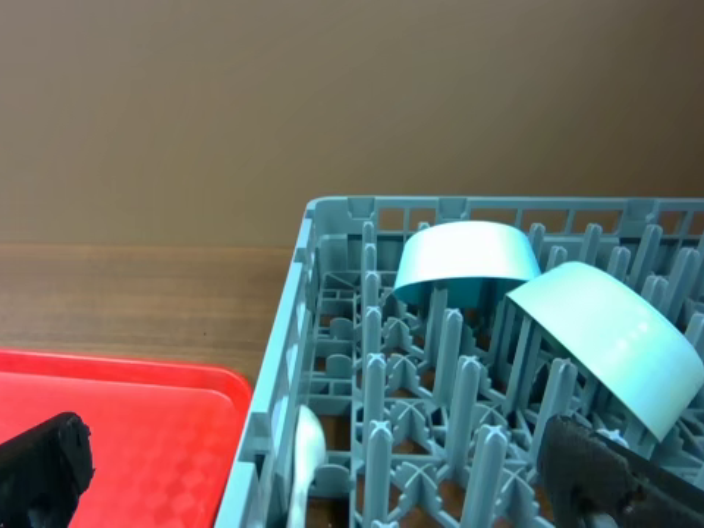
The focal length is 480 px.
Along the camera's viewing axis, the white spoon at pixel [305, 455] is 27.0 centimetres out.
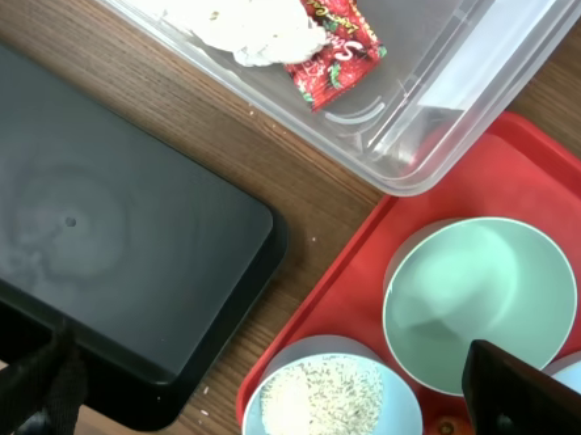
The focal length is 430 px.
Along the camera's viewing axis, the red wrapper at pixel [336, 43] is 25.2 centimetres out.
